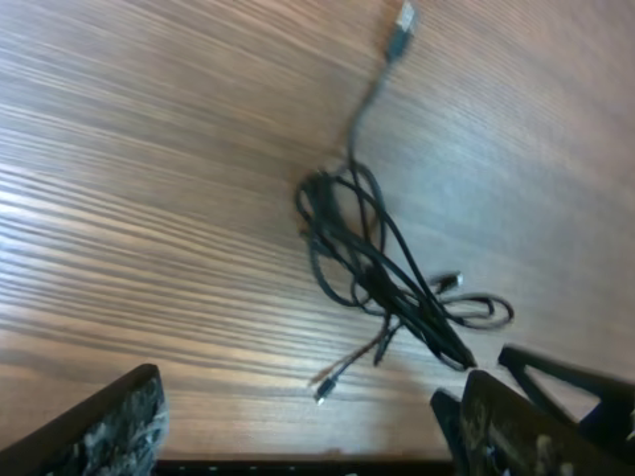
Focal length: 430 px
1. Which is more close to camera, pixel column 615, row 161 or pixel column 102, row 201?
Pixel column 102, row 201
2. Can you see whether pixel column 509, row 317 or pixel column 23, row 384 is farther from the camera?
Pixel column 509, row 317
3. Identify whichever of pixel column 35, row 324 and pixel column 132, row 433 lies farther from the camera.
Pixel column 35, row 324
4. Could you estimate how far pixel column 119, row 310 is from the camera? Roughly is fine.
29cm
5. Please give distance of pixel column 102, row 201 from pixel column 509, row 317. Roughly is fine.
37cm
